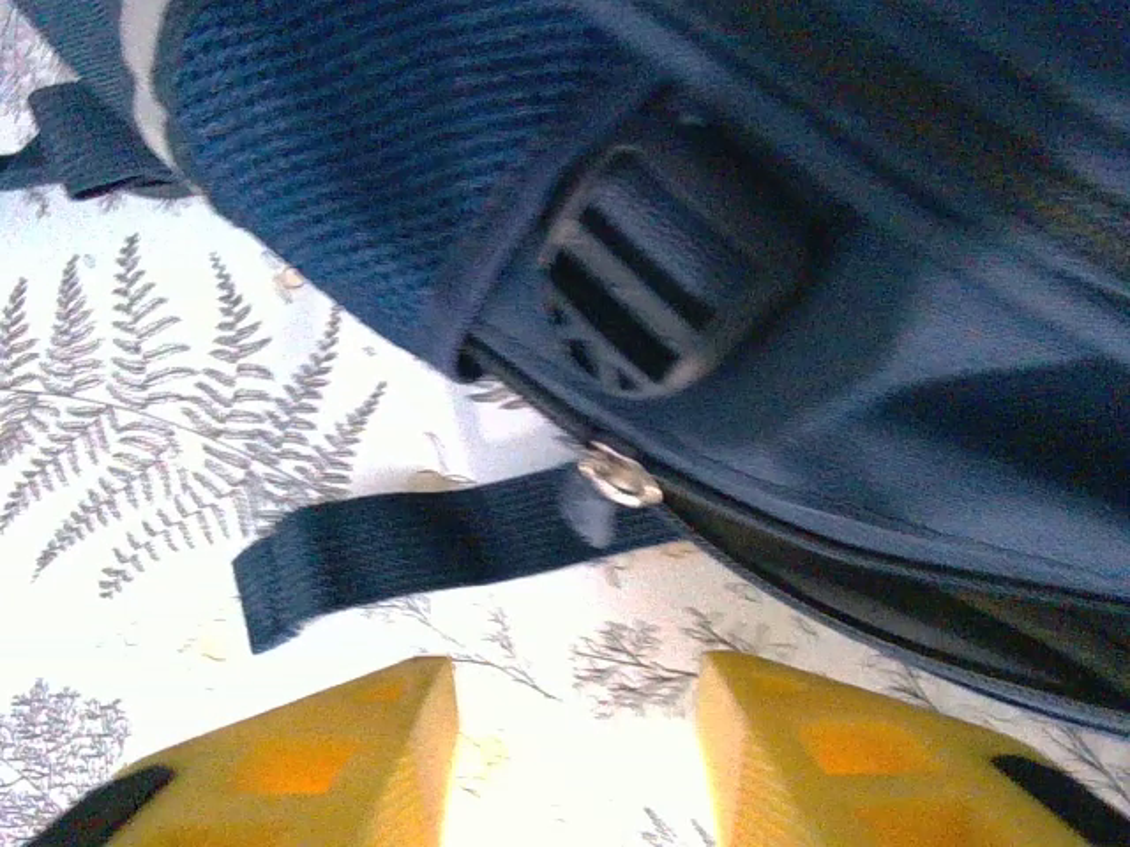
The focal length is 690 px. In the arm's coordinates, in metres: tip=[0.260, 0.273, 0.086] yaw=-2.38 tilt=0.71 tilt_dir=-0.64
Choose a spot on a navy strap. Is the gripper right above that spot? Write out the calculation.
Navy strap: at (336, 556)
Spot straight below the gripper: (621, 650)
Gap right in the picture ≈ -0.061 m
Gap up in the picture ≈ 0.023 m
Picture right, in the arm's axes = (cos(yaw), sin(yaw)) = (cos(-2.38), sin(-2.38)) = (-0.724, -0.690)
Picture up, in the arm's axes = (-sin(yaw), cos(yaw)) = (0.690, -0.724)
Move = gap right × picture right + gap up × picture up = -0.061 × (-0.724, -0.690) + 0.023 × (0.690, -0.724) = (0.060, 0.025) m
Goal = tip + move = (0.260, 0.273) + (0.060, 0.025) = (0.320, 0.298) m
Distance to move = √(0.060² + 0.025²) = 0.065 m
Lined up (within 0.02 m)? 0.065 ≥ 0.02, so no
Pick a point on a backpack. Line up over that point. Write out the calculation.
Backpack: at (795, 251)
Spot straight below the gripper: (621, 650)
Gap right in the picture ≈ 0.032 m
Gap up in the picture ≈ 0.055 m
Picture right, in the arm's axes = (cos(yaw), sin(yaw)) = (cos(-2.38), sin(-2.38)) = (-0.724, -0.690)
Picture up, in the arm's axes = (-sin(yaw), cos(yaw)) = (0.690, -0.724)
Move = gap right × picture right + gap up × picture up = 0.032 × (-0.724, -0.690) + 0.055 × (0.690, -0.724) = (0.015, -0.062) m
Goal = tip + move = (0.260, 0.273) + (0.015, -0.062) = (0.275, 0.211) m
Distance to move = √(0.015² + (-0.062)²) = 0.064 m
Lined up before moving (within 0.02 m)? 0.064 ≥ 0.02, so no
